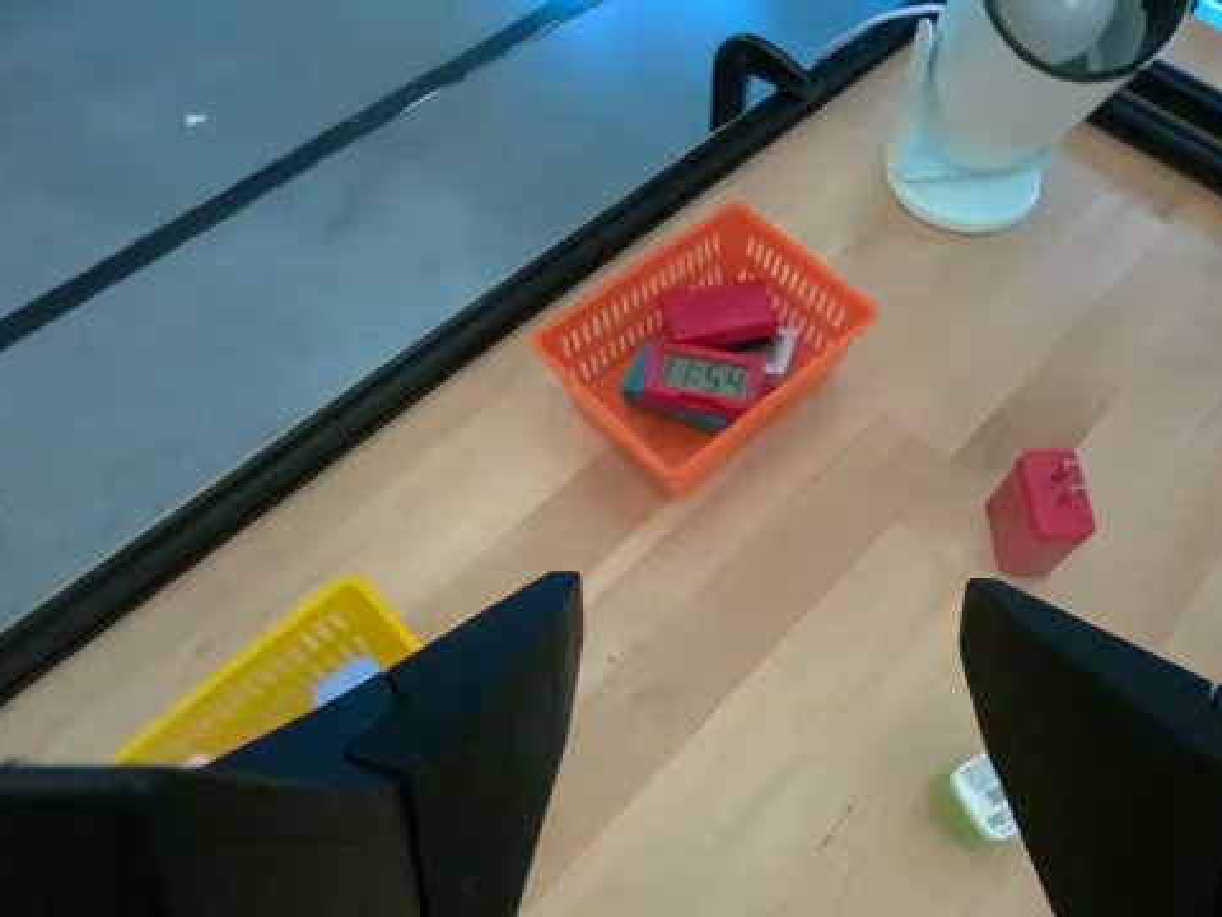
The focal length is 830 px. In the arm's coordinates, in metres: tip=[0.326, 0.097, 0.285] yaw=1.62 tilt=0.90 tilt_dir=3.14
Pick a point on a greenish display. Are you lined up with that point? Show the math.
Greenish display: at (703, 383)
Where the gripper would land if it went straight down: (674, 863)
Gap right in the picture ≈ 0.011 m
Gap up in the picture ≈ 0.231 m
Picture right, in the arm's axes = (cos(yaw), sin(yaw)) = (cos(1.62), sin(1.62)) = (-0.049, 0.999)
Picture up, in the arm's axes = (-sin(yaw), cos(yaw)) = (-0.999, -0.049)
Move = gap right · picture right + gap up · picture up = 0.011 · (-0.049, 0.999) + 0.231 · (-0.999, -0.049) = (-0.231, 0.000) m
New position = tip + move = (0.326, 0.097) + (-0.231, 0.000) = (0.095, 0.097) m
Length of the move = √((-0.231)² + 0.000²) = 0.231 m
Lined up (within 0.02 m)? 0.231 ≥ 0.02, so no
